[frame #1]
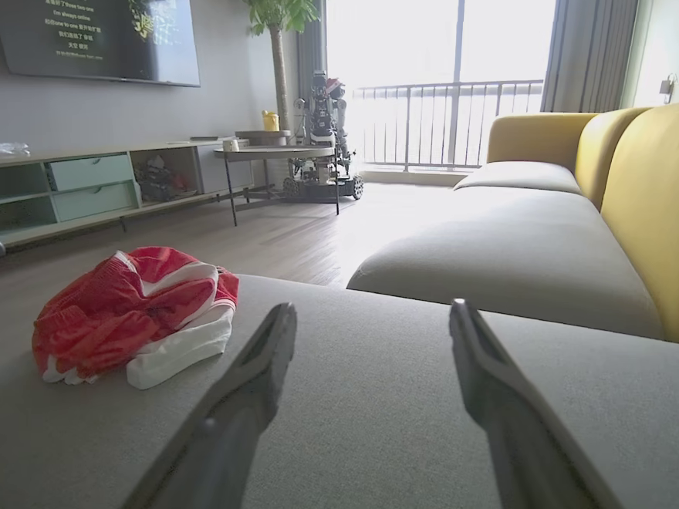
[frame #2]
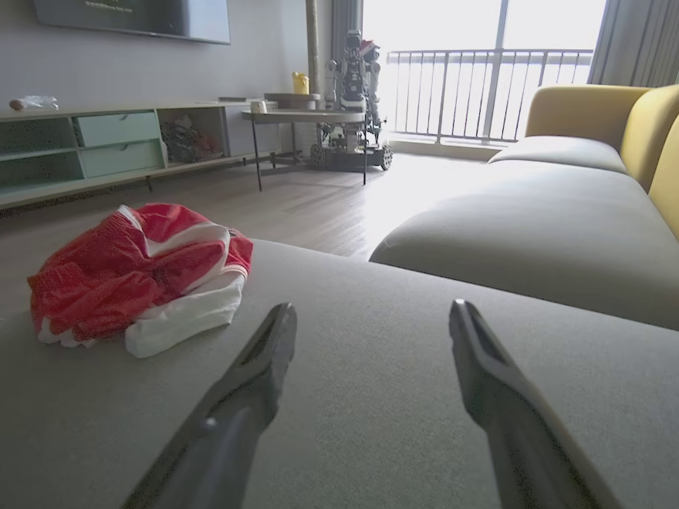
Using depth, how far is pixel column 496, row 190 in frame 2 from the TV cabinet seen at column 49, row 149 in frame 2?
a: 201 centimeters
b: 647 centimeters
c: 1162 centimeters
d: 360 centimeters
a: 201 centimeters
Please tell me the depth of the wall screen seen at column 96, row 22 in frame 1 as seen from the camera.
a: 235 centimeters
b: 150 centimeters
a: 235 centimeters
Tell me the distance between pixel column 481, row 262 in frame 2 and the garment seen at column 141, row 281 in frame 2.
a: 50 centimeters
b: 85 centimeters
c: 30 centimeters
a: 50 centimeters
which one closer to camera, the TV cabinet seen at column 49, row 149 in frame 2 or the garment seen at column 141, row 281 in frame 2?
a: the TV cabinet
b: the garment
b: the garment
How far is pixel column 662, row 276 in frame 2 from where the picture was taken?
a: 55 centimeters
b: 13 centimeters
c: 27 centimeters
a: 55 centimeters
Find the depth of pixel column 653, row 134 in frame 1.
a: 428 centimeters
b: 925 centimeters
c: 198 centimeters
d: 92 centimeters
d: 92 centimeters
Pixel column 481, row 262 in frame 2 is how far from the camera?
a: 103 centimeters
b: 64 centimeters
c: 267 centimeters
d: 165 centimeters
b: 64 centimeters
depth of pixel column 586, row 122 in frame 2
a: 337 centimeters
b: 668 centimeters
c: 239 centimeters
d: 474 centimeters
c: 239 centimeters
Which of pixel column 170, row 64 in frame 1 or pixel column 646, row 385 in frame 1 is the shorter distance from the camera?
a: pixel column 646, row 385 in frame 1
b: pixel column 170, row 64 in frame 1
a: pixel column 646, row 385 in frame 1
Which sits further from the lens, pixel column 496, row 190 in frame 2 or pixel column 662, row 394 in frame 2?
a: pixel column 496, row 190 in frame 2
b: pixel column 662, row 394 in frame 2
a: pixel column 496, row 190 in frame 2
